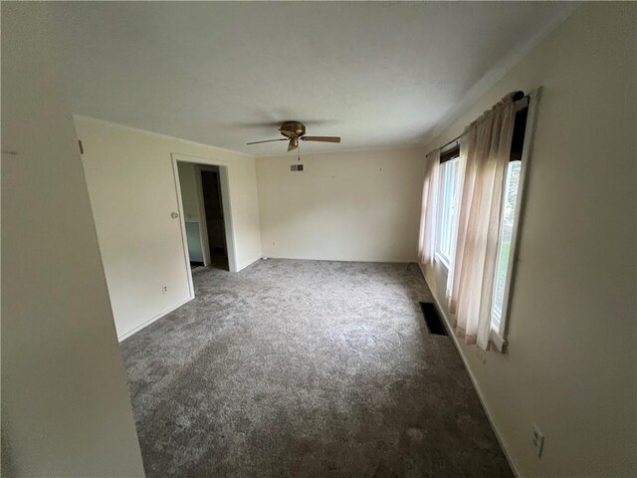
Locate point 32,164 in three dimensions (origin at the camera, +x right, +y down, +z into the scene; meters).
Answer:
(-0.61, -0.16, 0.50)

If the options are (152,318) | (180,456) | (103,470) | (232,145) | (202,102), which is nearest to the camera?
(103,470)

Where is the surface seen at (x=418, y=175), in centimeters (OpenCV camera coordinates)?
(183, -115, 433)

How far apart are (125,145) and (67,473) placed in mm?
2829

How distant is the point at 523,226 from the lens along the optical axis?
124cm

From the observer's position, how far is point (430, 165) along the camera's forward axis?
3.42 metres

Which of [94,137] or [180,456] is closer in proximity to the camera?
[180,456]

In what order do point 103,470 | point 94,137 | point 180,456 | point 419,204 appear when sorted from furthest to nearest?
point 419,204 > point 94,137 > point 180,456 > point 103,470

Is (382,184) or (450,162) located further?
(382,184)

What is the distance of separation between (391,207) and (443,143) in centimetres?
168

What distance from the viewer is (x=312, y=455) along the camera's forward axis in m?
1.37

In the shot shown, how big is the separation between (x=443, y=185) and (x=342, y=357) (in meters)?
2.64

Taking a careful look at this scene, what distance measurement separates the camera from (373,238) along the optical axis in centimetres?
477

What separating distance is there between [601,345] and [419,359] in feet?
4.84

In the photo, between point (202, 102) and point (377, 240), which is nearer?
point (202, 102)

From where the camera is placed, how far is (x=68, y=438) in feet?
1.89

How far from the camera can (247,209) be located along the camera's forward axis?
4.76 meters

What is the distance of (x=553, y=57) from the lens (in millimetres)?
1037

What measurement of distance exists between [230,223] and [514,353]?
4.13m

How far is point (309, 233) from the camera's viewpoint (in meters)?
5.06

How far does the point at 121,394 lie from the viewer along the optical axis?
724 mm

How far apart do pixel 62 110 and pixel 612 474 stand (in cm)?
189

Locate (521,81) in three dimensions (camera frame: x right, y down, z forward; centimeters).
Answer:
(110, -86, 129)
